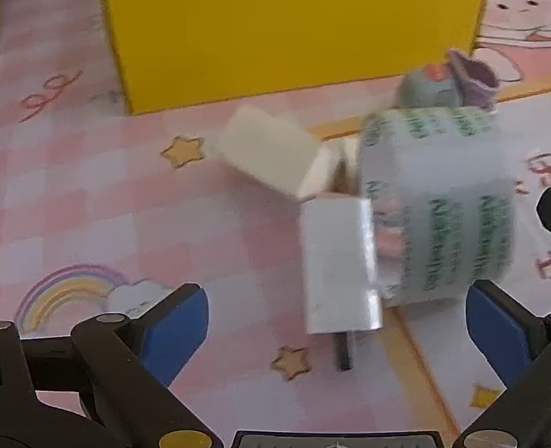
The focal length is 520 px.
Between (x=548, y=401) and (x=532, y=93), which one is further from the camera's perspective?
(x=532, y=93)

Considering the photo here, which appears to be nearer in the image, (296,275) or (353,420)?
(353,420)

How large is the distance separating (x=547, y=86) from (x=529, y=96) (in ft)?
0.08

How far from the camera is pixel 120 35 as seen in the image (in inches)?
10.82

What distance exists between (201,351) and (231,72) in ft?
0.56

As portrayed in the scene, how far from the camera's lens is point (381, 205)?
0.19 meters

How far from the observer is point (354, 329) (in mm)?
182

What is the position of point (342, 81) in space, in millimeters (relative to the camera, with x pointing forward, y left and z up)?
(332, -43, 93)

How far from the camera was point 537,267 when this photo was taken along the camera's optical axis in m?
0.24

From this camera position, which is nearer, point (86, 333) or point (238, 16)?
point (86, 333)

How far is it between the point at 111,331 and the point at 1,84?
0.34 m

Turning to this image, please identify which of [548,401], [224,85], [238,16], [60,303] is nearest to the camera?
[548,401]

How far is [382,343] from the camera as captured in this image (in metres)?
0.22

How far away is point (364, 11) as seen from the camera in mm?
291

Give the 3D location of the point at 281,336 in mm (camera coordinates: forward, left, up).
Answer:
(227, -2, -50)

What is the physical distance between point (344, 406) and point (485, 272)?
0.08 m

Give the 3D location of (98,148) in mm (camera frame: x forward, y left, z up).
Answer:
(306, 110, 44)

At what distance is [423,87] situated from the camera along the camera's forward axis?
0.28m

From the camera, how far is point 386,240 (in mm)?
185

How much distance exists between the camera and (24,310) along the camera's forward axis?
237 mm

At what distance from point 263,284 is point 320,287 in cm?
6.0

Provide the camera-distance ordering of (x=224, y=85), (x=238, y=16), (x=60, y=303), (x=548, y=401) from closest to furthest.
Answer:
(x=548, y=401) < (x=60, y=303) < (x=238, y=16) < (x=224, y=85)

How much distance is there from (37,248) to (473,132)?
0.728 feet
